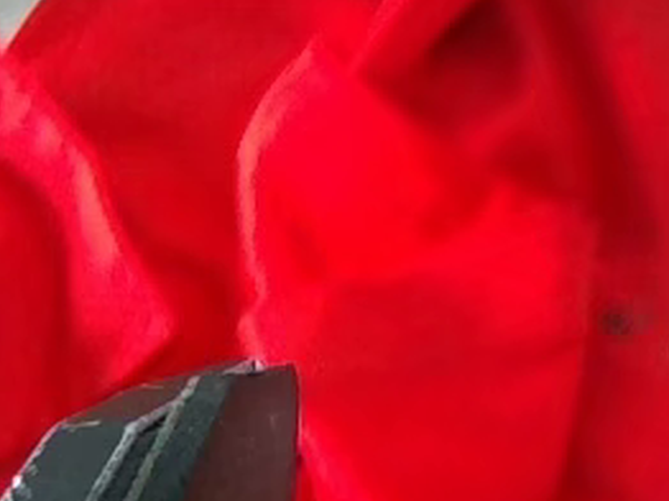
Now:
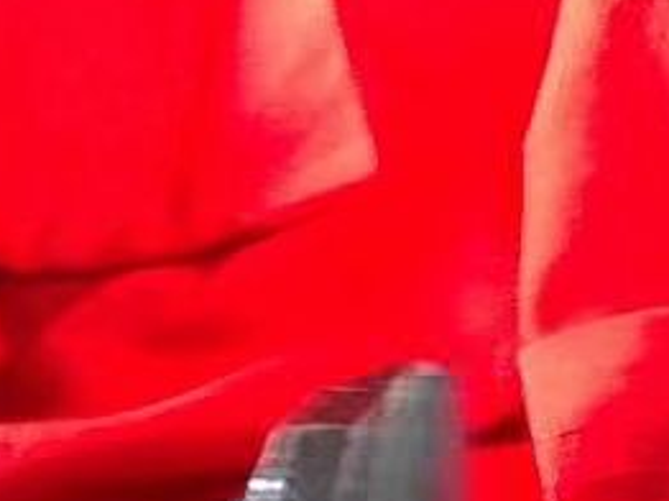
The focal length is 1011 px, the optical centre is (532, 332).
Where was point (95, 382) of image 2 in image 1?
out of view
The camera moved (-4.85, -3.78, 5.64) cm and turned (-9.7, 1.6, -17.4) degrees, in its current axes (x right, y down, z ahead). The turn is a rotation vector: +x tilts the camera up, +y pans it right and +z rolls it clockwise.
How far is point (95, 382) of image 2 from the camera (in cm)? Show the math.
In image 1: out of view, so can't triangulate
Depth ≈ 12.6 cm
